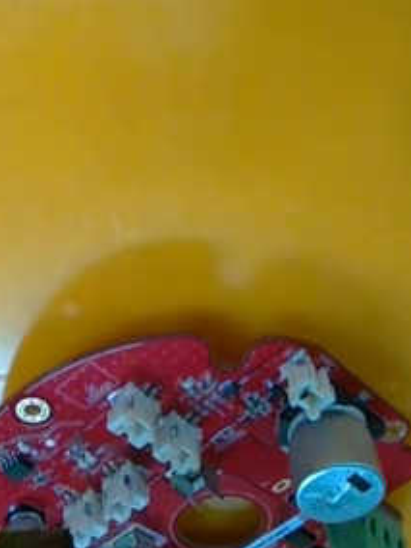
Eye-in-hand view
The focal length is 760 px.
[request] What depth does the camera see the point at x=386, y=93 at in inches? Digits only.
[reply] 4.9
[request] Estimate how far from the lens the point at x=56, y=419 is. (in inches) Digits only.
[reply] 5.7
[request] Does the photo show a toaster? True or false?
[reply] false
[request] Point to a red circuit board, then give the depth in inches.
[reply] x=195, y=462, 5.6 inches
